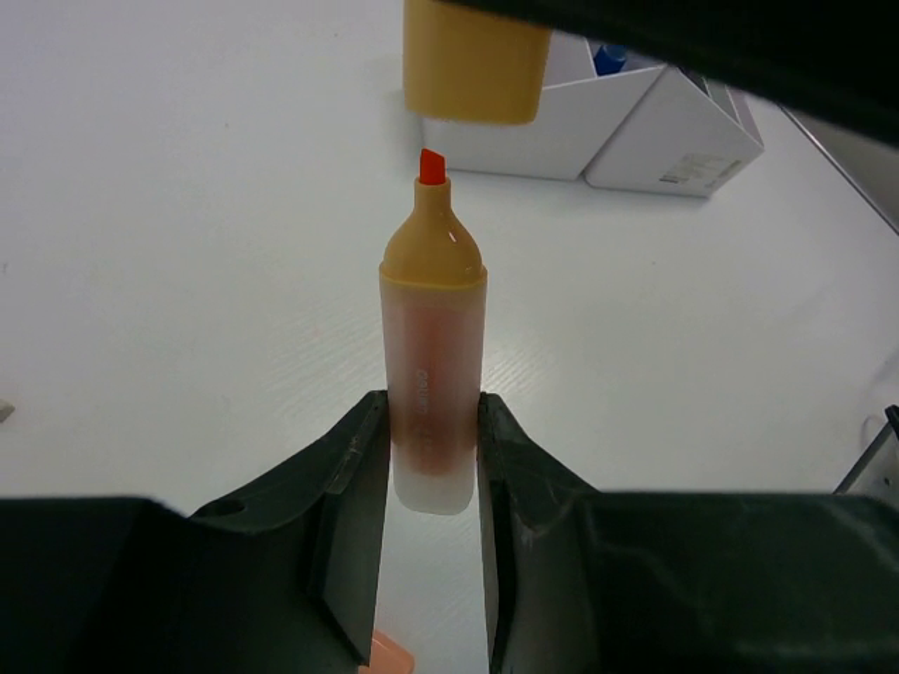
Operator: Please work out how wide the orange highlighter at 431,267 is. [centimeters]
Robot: 2.2 centimeters
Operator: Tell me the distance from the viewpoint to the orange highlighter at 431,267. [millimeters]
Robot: 110 millimeters
